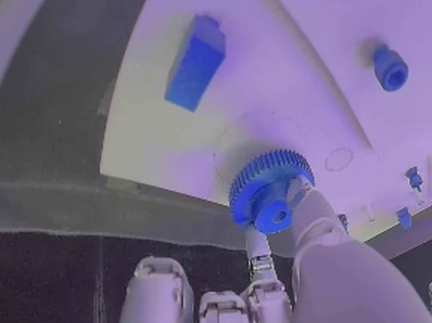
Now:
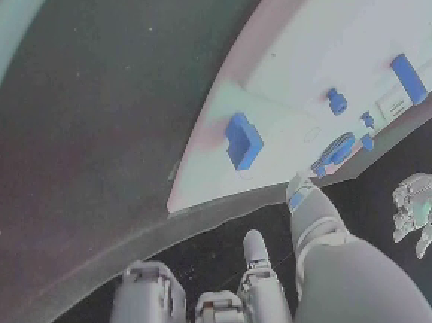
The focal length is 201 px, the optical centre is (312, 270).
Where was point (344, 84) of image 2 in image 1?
[407, 53]
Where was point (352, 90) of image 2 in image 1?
[412, 80]
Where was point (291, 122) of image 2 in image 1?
[308, 108]
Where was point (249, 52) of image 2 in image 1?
out of view
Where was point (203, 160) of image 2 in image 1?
[149, 95]
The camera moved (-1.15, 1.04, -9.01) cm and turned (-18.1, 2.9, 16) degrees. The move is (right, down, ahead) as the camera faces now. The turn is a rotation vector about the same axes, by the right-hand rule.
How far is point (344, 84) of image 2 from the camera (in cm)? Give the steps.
Same point in image 1: (407, 53)
Lens distortion: too large to triangulate
Estimated depth ≈ 12.7 cm
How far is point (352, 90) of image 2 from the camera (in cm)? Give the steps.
Same point in image 1: (412, 80)
Lens distortion: too large to triangulate
Estimated depth ≈ 14.0 cm
